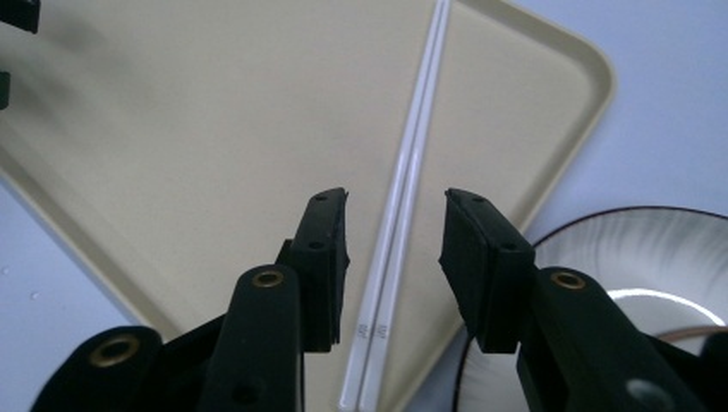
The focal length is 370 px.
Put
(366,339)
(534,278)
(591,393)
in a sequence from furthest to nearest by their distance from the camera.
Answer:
(366,339) → (534,278) → (591,393)

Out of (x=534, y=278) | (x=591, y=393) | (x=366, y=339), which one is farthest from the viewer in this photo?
(x=366, y=339)

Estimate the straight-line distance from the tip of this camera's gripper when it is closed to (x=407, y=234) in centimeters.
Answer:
9.6

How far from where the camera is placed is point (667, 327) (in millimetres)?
179

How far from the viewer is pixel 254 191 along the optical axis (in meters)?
0.219

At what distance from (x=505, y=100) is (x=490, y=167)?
45 mm

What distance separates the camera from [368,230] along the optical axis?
209 mm

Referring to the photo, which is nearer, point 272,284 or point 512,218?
point 272,284

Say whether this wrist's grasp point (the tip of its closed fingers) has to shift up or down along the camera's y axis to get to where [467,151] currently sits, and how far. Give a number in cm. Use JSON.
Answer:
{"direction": "up", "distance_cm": 3.8}

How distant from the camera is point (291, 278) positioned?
0.070 meters

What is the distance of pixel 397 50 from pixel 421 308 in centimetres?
16.0

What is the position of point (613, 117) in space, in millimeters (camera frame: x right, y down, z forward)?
(142, -50, 210)

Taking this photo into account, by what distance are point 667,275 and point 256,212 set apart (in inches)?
8.56

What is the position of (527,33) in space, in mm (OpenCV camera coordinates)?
(103, -108, 233)

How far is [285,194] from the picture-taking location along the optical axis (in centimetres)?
21.7

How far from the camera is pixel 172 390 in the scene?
58 mm

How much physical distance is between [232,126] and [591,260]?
217mm

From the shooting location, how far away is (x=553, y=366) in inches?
2.61

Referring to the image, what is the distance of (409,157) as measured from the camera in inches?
8.67

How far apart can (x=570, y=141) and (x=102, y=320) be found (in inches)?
10.99

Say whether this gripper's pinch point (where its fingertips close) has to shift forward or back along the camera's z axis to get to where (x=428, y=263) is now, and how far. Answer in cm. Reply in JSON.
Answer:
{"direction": "forward", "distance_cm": 8.9}

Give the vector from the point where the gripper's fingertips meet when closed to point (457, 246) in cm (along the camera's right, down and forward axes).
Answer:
(1.5, 0.4, -1.8)

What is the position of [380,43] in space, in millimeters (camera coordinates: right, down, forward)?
(11, -105, 241)

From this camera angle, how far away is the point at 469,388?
173mm

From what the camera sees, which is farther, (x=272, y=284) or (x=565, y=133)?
(x=565, y=133)

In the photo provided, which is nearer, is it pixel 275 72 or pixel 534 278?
pixel 534 278

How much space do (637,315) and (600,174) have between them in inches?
2.91
